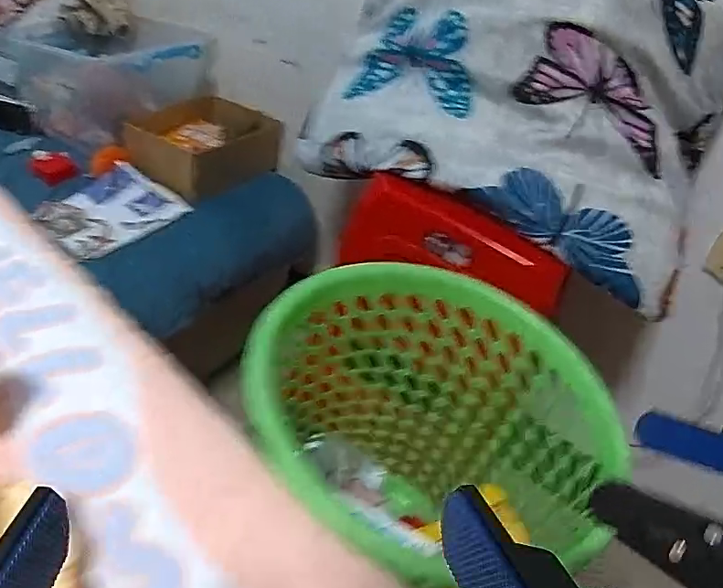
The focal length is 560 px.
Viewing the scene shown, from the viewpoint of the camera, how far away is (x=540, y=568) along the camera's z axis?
0.286ft

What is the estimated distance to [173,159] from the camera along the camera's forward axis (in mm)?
983

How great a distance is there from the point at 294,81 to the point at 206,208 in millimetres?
326

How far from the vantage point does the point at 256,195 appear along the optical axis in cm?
108.3

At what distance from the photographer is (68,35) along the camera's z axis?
1.162 meters

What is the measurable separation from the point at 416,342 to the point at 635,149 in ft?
1.332

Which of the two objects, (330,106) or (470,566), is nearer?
(470,566)

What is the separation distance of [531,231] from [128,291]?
58.5 cm

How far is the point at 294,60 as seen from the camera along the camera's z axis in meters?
1.063

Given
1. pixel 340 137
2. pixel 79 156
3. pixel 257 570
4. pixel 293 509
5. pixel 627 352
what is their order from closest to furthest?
pixel 257 570 < pixel 293 509 < pixel 340 137 < pixel 627 352 < pixel 79 156

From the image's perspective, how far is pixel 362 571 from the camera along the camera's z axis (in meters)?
0.244

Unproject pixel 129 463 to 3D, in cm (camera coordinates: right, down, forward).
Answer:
(-11.5, 8.5, 25.6)

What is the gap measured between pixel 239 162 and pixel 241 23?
0.323 m

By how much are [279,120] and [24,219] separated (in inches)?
31.71

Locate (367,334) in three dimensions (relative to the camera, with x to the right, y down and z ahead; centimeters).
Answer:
(0.5, 3.3, 47.0)

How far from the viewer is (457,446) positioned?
1.704ft

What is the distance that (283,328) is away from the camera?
370mm

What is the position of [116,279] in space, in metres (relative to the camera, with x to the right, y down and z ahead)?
(-0.376, -0.027, 0.814)

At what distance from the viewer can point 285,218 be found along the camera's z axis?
3.563 feet

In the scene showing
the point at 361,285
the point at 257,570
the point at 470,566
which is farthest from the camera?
the point at 361,285

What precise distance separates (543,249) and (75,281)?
0.519 meters

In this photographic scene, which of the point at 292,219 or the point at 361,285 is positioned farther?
the point at 292,219

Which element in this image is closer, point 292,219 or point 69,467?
point 69,467
